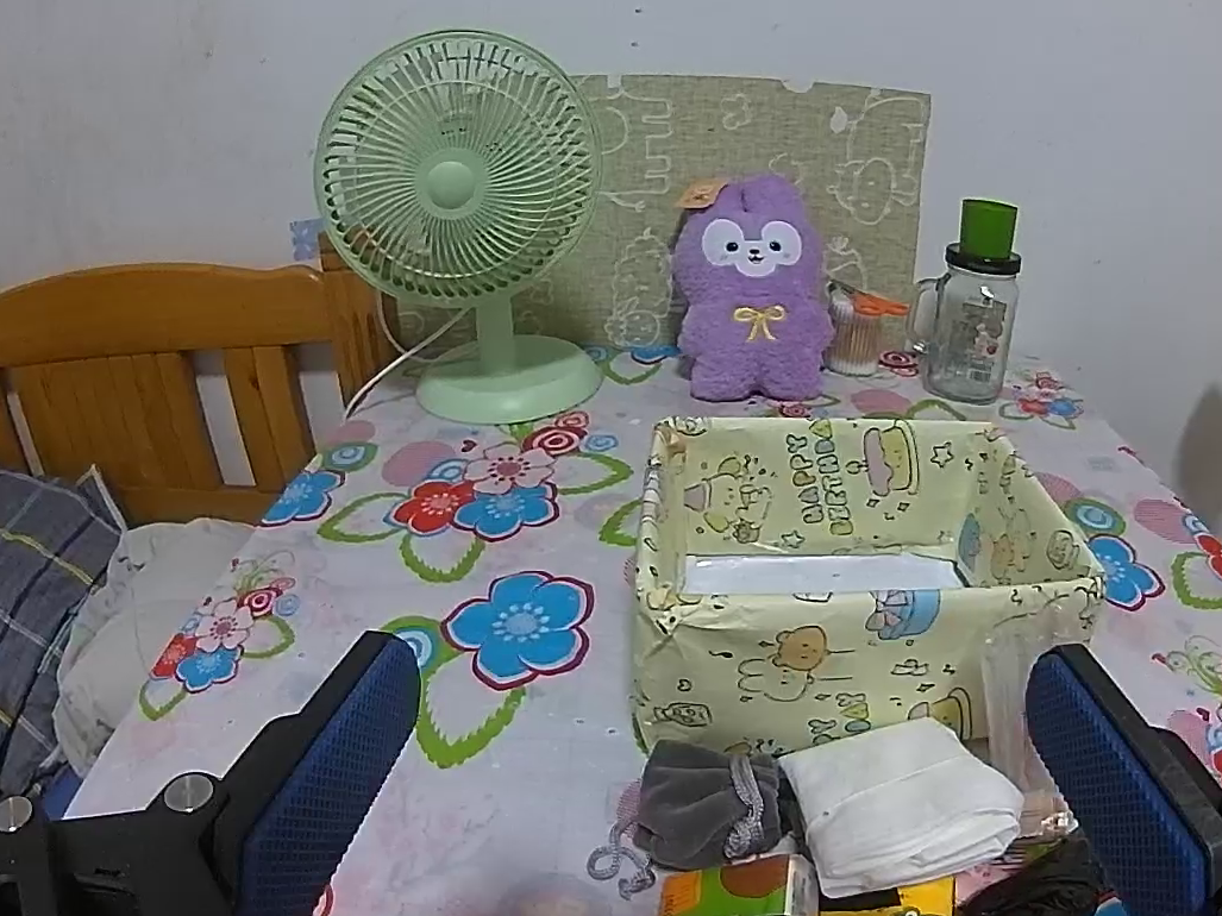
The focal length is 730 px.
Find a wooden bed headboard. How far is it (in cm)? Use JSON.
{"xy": [119, 371], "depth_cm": 70.4}
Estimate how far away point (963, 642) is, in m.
0.277
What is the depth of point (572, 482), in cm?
52.3
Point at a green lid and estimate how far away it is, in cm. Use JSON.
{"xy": [988, 231], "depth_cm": 60.7}
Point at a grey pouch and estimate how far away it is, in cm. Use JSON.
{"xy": [705, 801], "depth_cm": 24.9}
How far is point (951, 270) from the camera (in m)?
0.642
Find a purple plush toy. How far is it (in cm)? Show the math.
Position in the image: (753, 287)
Endpoints: (677, 302), (826, 282)
Span in the image = √((826 − 677)² + (302 − 282)²) = 150 px
True span ≈ 14.0 cm
Depth = focal length × true span / span in the image = 730 × 14.0 / 150 = 68.1 cm
